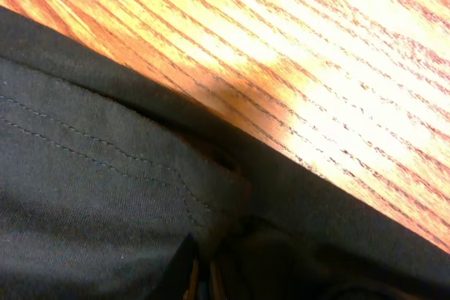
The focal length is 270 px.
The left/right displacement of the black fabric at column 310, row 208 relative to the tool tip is 1.6 in to the right.
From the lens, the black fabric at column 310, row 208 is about 4.1 in away.
